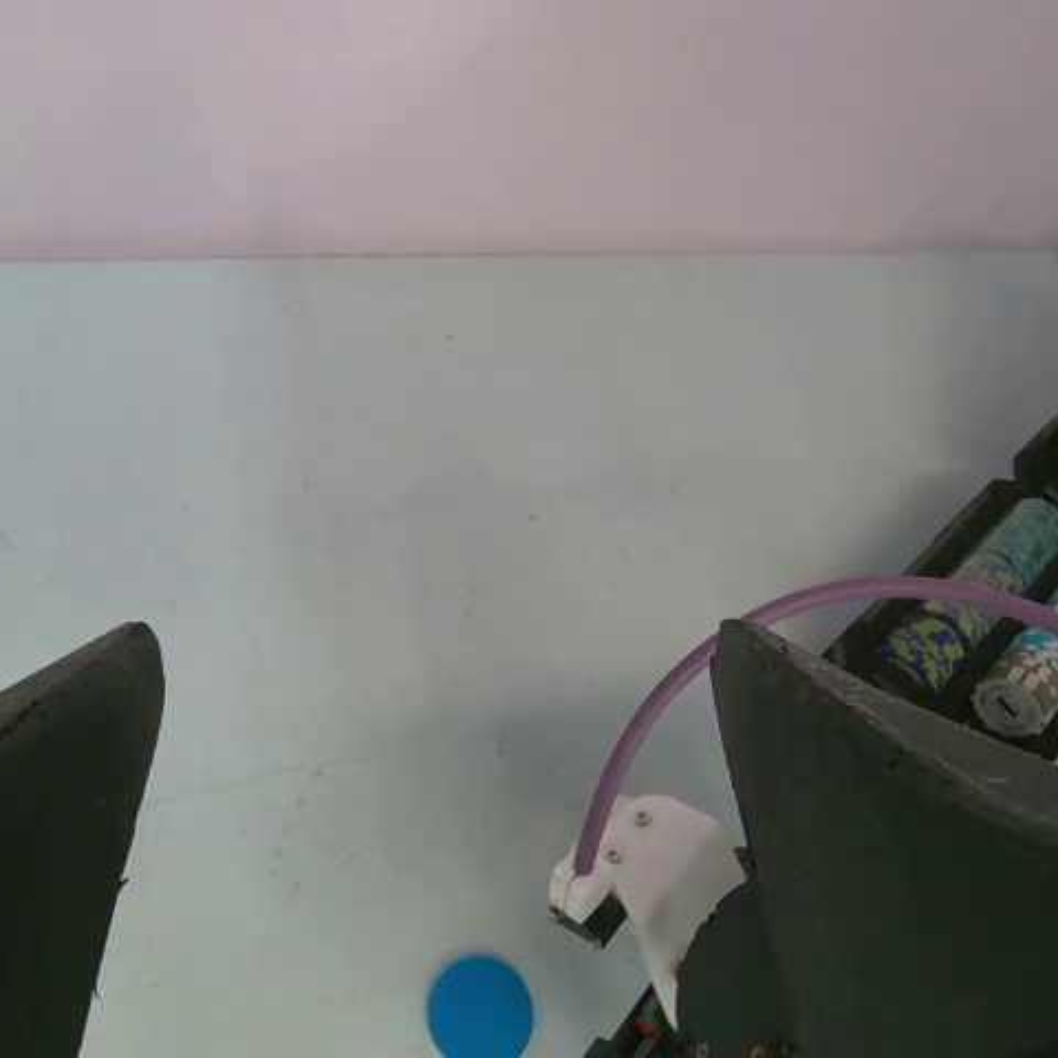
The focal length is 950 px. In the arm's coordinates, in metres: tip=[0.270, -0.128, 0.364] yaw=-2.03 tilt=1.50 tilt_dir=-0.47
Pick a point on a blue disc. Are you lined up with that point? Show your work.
Blue disc: pixel (477, 997)
Spot straight below the gripper: (319, 1014)
Gap right in the image ≈ 0.074 m
Gap up in the image ≈ 0.009 m
Image right, in the arm's axes = (cos(yaw), sin(yaw)) = (cos(-2.03), sin(-2.03)) = (-0.443, -0.896)
Image up, in the arm's axes = (-sin(yaw), cos(yaw)) = (0.896, -0.443)
Move = gap right × image right + gap up × image up = 0.074 × (-0.443, -0.896) + 0.009 × (0.896, -0.443) = (-0.025, -0.070) m
Target = tip + move = (0.270, -0.128) + (-0.025, -0.070) = (0.245, -0.198) m
Distance to move = √((-0.025)² + (-0.070)²) = 0.074 m
Lined up (within 0.02 m)? 0.074 ≥ 0.02, so no
